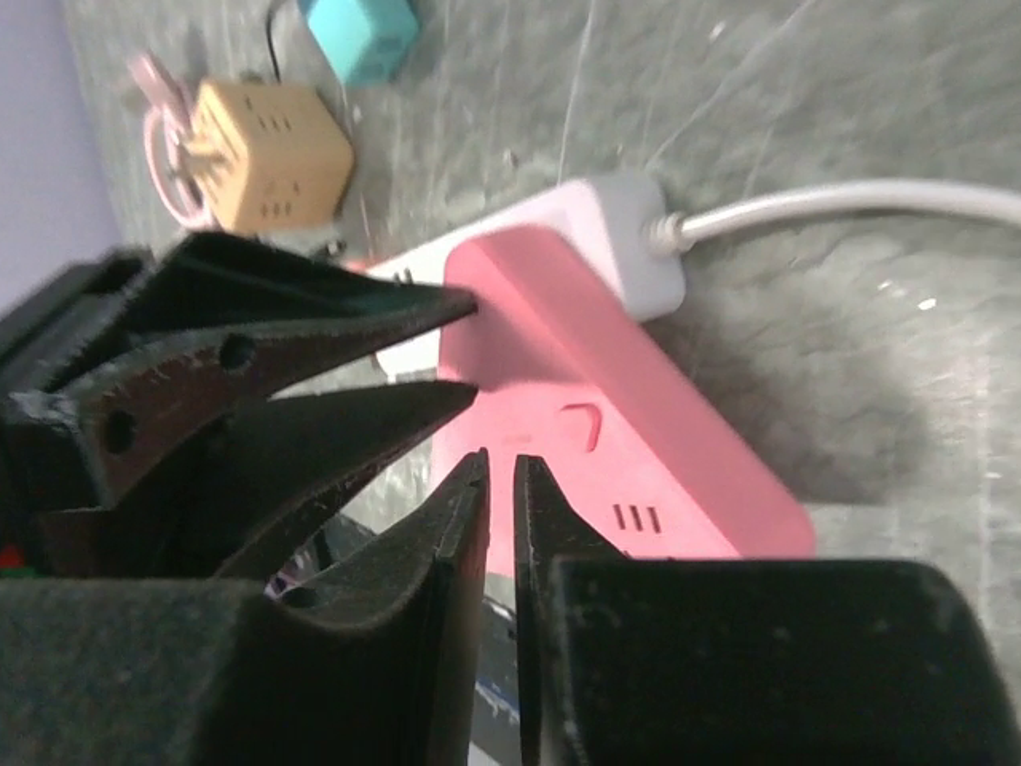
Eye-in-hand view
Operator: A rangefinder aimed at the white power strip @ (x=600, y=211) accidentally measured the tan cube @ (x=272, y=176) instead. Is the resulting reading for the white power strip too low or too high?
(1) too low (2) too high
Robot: (2) too high
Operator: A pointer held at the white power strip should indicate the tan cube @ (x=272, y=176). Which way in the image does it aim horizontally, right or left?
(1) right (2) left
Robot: (2) left
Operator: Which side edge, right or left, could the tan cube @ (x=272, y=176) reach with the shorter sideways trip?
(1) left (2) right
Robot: (1) left
